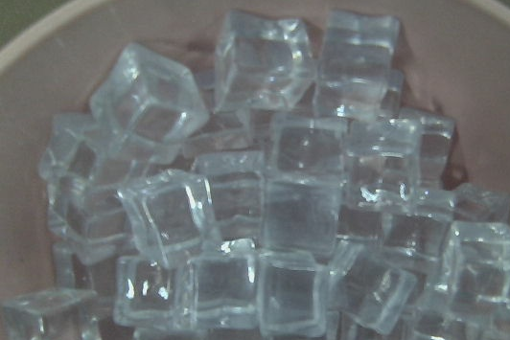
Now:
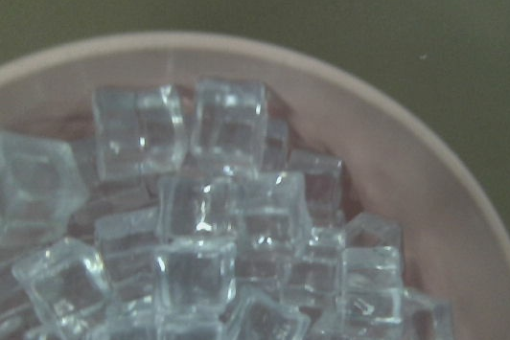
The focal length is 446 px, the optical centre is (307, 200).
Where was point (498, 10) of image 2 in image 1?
out of view
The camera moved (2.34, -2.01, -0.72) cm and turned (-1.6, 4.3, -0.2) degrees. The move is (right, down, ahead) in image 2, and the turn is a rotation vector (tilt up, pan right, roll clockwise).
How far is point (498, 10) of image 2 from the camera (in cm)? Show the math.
Match in image 1: out of view, so can't triangulate
Estimated depth ~ 22.4 cm
